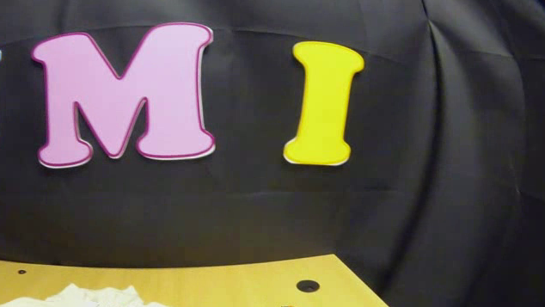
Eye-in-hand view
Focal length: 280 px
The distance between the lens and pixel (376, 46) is 0.593 m.
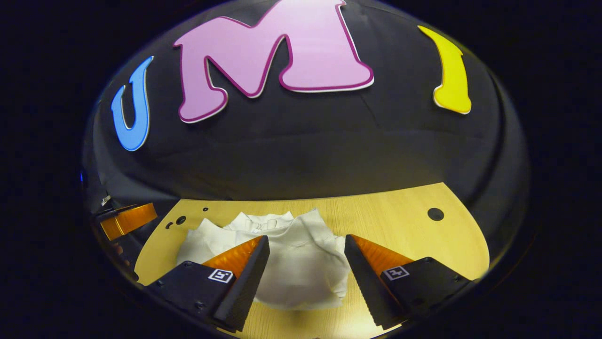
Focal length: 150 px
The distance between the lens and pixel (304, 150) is 0.334 m.
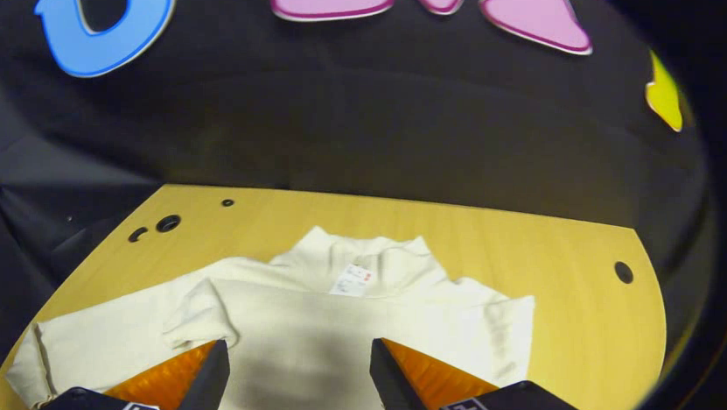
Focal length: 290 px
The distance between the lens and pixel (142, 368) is 0.199 m.
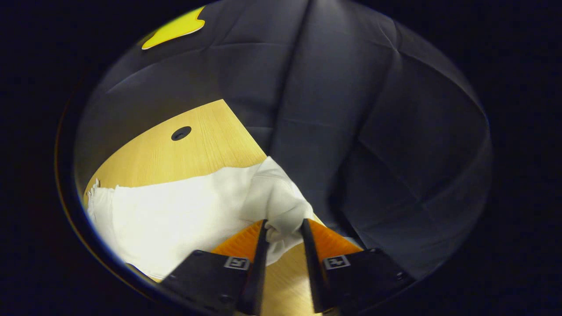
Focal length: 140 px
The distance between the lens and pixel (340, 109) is 0.330 m.
